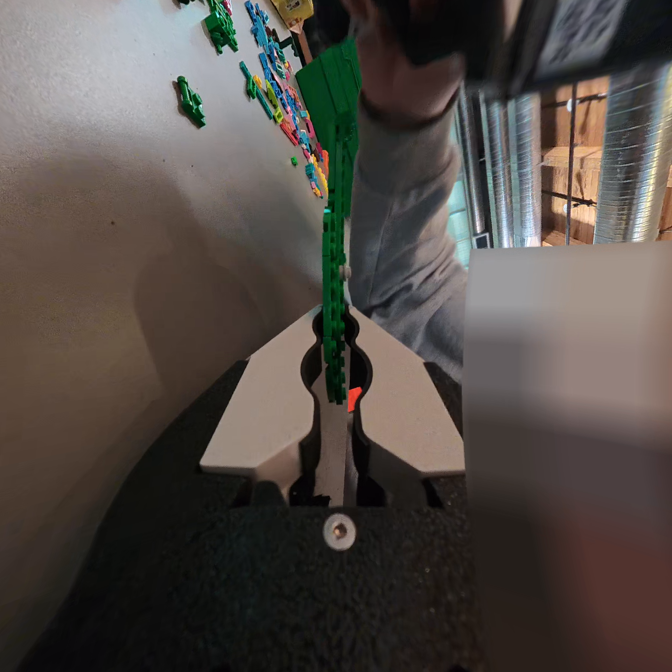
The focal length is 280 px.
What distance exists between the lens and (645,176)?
6.896ft

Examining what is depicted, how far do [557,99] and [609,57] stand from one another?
5.69 meters

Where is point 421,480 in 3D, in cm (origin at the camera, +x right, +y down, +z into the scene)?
(1.9, 3.2, 6.2)

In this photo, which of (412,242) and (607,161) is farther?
(607,161)

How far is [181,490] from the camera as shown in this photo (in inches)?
2.32

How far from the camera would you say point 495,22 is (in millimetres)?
98

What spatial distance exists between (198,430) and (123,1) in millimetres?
186

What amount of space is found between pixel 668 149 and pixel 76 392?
11.093ft

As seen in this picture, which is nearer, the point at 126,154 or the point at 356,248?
the point at 126,154

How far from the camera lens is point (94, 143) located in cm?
9.0

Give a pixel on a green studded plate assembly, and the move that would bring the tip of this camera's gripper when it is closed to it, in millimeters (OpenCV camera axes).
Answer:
(333, 254), offset (-1, -18, -37)

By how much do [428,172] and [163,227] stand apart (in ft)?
0.67

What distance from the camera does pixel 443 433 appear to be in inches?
2.81

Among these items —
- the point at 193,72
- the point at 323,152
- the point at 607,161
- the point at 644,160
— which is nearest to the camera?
the point at 193,72

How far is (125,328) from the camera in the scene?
8.4 centimetres

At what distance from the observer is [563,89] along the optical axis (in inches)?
144.50

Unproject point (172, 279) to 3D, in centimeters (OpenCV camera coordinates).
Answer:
(-6.1, -2.1, 10.6)

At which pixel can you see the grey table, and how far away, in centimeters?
[91,182], 8.6 centimeters

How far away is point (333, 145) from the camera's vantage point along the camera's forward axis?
13.8 centimetres
